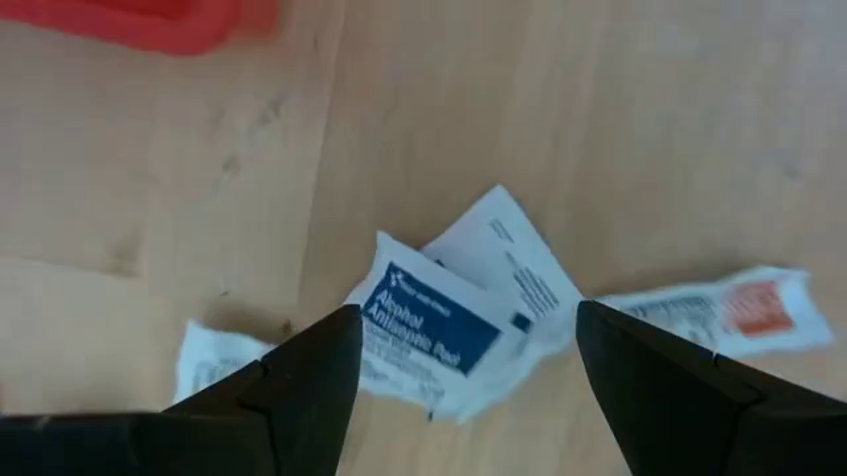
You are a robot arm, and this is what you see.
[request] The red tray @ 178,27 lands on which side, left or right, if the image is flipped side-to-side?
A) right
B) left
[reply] A)
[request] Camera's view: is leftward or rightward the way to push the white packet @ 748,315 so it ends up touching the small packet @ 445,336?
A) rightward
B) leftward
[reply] B)
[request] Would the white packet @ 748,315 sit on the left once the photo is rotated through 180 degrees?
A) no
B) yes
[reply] B)
